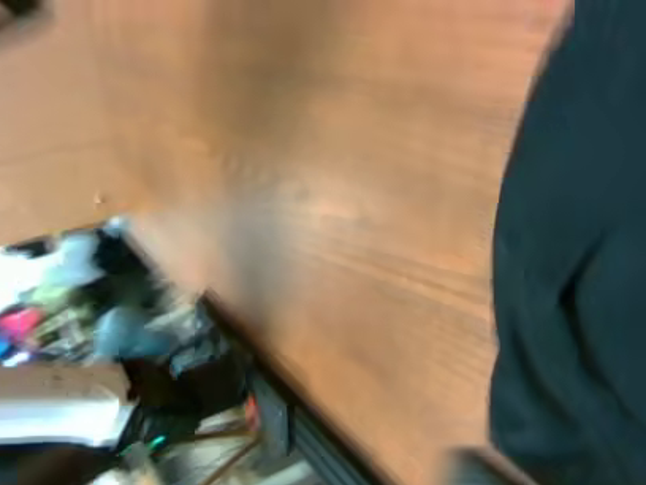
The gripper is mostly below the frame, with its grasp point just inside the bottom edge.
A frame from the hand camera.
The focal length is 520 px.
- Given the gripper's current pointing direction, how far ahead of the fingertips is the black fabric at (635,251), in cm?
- 9.9 centimeters
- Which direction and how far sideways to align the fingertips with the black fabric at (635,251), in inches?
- right: 5.2 inches
